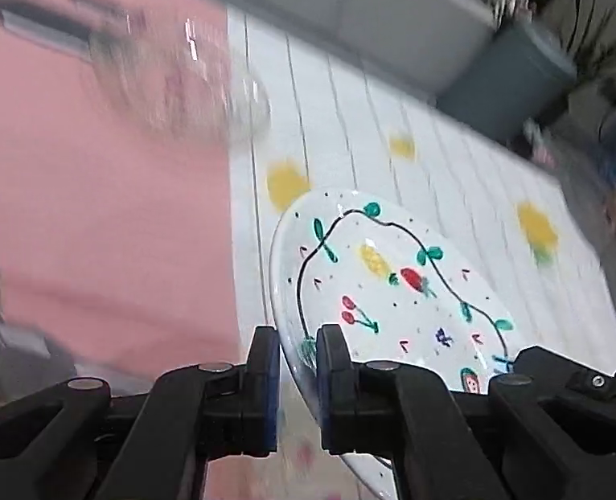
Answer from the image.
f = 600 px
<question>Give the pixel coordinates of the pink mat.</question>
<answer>78,176</answer>
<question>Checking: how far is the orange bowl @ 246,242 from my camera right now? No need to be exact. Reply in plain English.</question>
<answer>The camera can't see the orange bowl from here.</answer>
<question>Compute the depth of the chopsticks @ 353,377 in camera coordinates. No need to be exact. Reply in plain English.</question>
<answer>I can't tell, because I don't see any chopsticks.</answer>
